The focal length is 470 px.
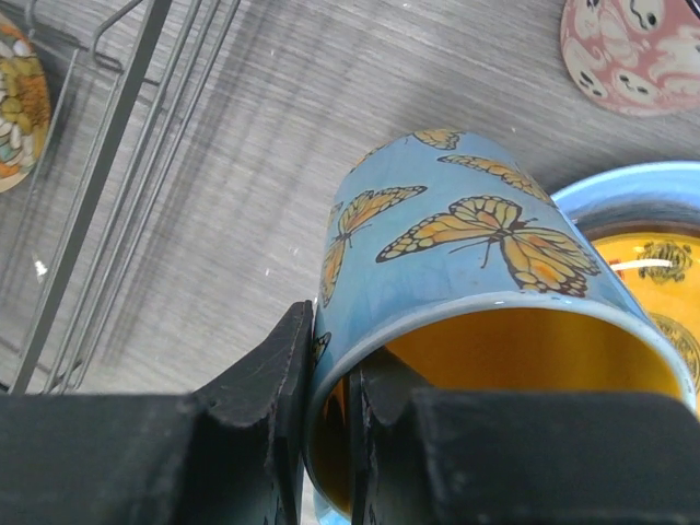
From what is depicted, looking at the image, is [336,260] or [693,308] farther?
[693,308]

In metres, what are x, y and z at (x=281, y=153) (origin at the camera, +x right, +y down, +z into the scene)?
(-0.041, -0.064, 0.278)

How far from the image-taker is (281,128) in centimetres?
27.5

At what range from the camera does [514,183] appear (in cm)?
13.1

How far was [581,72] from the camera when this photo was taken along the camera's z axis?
0.741ft

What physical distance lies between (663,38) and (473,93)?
0.361 feet

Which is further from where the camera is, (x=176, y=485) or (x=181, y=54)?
(x=181, y=54)

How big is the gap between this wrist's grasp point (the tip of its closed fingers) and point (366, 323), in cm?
5.7

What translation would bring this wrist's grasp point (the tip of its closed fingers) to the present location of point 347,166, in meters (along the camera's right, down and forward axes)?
(0.006, -0.072, 0.123)

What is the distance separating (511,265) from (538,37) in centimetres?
20.3

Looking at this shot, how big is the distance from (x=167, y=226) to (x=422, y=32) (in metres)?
0.190

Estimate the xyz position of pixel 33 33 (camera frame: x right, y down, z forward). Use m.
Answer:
(-0.201, -0.145, 0.291)

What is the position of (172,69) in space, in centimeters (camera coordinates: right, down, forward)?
(-10.7, -11.6, 28.0)

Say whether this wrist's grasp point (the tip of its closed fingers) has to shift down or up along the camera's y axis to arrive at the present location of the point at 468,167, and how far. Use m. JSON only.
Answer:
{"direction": "up", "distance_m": 0.044}

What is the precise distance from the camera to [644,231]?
0.232 m

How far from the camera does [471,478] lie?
0.031m

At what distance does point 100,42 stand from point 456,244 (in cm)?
28.8

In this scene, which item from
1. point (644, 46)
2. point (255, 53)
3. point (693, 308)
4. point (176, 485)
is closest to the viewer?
point (176, 485)

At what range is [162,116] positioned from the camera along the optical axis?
286 millimetres

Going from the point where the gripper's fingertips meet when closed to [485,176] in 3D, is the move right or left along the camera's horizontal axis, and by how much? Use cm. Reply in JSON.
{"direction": "right", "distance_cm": 4.5}

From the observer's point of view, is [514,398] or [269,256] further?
[269,256]

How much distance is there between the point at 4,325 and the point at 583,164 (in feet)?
1.300

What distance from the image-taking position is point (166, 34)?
27.7cm

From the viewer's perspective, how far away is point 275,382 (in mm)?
85

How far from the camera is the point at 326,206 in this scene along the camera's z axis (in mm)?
278

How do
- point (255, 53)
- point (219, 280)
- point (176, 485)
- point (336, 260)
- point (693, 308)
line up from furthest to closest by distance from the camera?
1. point (219, 280)
2. point (255, 53)
3. point (693, 308)
4. point (336, 260)
5. point (176, 485)

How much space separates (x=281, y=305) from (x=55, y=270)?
0.133m
